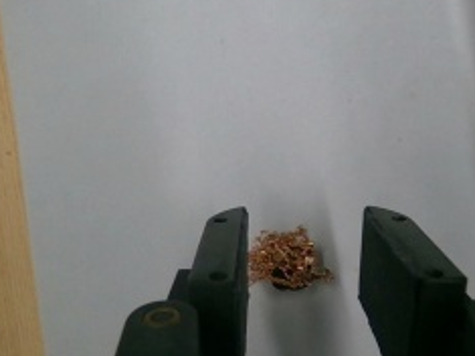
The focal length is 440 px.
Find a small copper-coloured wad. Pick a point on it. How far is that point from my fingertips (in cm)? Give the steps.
Where the fingertips would meet: pixel (302, 237), depth ≈ 11.2 cm
Small copper-coloured wad: pixel (286, 263), depth ≈ 12.6 cm
Forward = object depth - fingertip depth = 12.6 - 11.2 = 1.4 cm
Right of the fingertips ≈ -0.4 cm
Down from the fingertips ≈ 0.8 cm
Total distance = √(forward² + right² + down²) = √(1.4² + (-0.4)² + 0.8²) = 1.7 cm
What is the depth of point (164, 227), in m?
0.129
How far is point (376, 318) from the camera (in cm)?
8.5
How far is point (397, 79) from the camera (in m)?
0.125
